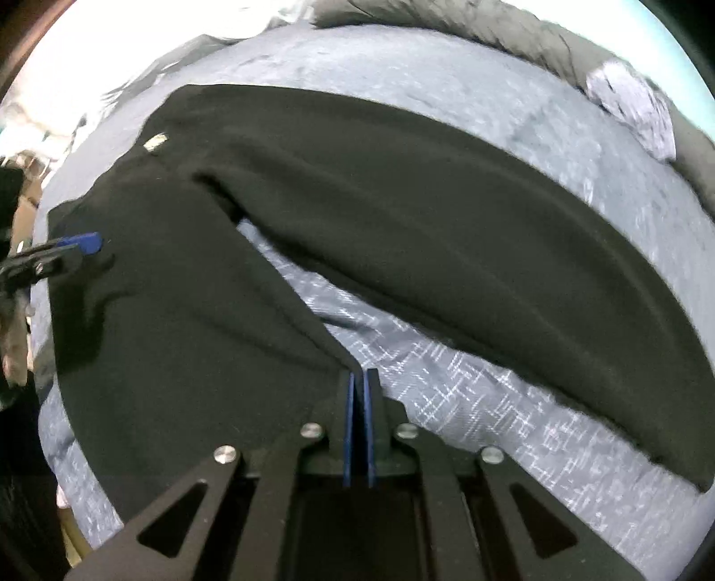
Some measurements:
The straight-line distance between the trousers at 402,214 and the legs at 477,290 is 2 in.
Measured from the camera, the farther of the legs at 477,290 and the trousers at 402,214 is the trousers.
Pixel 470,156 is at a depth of 7 in.
